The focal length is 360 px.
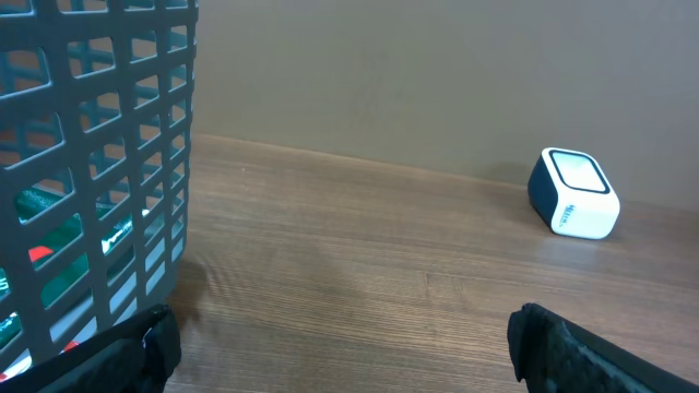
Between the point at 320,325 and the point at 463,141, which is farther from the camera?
the point at 463,141

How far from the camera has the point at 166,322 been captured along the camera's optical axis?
0.295 feet

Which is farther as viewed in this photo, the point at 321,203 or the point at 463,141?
the point at 463,141

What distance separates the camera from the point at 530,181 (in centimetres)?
57.2

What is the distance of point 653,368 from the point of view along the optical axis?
0.062m

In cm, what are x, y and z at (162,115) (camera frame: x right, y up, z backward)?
(-11.6, 5.1, -21.6)

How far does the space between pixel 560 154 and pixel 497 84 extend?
143 millimetres

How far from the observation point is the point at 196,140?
23.35 inches

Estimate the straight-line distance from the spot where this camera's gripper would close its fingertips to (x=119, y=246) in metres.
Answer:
0.162

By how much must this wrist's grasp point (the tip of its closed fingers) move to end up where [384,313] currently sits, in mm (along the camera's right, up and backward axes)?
(33, -73, -231)

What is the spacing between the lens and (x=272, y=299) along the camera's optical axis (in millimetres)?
322

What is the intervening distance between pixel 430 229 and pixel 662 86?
1.415ft

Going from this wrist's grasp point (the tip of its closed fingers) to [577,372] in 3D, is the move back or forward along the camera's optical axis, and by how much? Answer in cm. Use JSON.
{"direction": "back", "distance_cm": 2.3}

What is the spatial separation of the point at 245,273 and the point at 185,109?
166 millimetres

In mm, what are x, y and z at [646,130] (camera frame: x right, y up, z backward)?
(479, 109, -568)

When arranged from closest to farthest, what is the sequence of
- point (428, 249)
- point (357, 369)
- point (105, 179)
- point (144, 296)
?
point (105, 179) < point (144, 296) < point (357, 369) < point (428, 249)

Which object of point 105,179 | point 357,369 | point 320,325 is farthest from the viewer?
point 320,325

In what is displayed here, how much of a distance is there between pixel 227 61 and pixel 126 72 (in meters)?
0.433

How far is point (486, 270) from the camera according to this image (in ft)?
1.328

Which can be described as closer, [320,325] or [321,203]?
[320,325]

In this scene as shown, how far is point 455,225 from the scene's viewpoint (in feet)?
1.568

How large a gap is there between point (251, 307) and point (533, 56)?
1.705ft

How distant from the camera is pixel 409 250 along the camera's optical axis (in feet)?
1.367

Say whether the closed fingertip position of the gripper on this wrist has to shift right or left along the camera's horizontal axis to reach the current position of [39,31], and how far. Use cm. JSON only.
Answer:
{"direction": "left", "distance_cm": 9.8}

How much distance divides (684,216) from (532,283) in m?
0.441

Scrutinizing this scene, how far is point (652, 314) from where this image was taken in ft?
1.247

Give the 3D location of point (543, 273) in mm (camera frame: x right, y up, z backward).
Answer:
(227, -90, -415)
